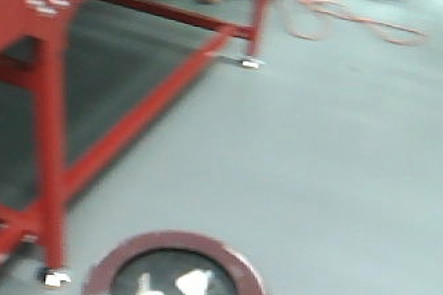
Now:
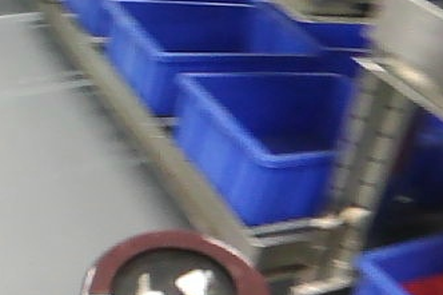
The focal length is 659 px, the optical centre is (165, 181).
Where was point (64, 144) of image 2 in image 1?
[349, 142]
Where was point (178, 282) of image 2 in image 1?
moved
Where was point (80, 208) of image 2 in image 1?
[355, 198]
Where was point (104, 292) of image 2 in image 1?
moved
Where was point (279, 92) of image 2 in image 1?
out of view
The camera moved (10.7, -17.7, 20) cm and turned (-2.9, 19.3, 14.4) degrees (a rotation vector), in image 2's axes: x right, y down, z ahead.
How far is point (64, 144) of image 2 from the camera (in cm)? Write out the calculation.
Same point in image 1: (349, 142)
Lens distortion: small
Without the rotation = (349, 142) rotated by (2.9, -19.3, -14.4) degrees = (106, 94)
Shift in y = 94 - 144 = -50 px
Pixels from centre = 94 - 181 = -87 px
Depth = (focal length * move down - pixels from centre * move ahead) / shift = (659 * (-17.7) - (-87) * 20) / (-50) = (-11664.3 - (-1740)) / (-50) = -9924.3 / (-50) = 198.5 cm
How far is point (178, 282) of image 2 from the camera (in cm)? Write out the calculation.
Same point in image 1: it moved, so can't triangulate
Estimated depth: about 11.5 cm
